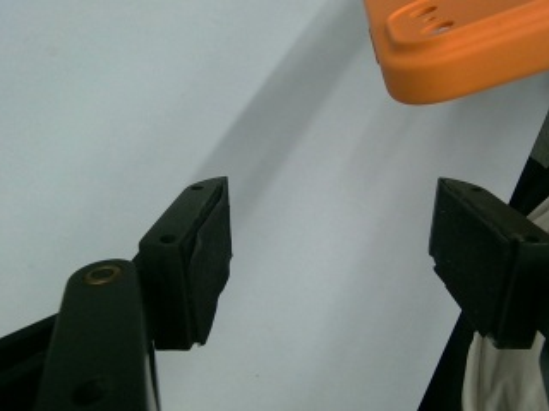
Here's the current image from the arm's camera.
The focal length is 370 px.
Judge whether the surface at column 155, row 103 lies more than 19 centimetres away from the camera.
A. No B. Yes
B. Yes
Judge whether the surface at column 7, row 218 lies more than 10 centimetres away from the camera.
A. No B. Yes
B. Yes
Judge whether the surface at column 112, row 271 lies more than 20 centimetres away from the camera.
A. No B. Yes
A. No
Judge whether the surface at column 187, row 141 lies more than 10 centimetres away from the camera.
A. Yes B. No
A. Yes
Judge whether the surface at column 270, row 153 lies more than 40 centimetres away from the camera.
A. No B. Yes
A. No
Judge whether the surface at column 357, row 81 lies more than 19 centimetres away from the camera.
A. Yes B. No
A. Yes
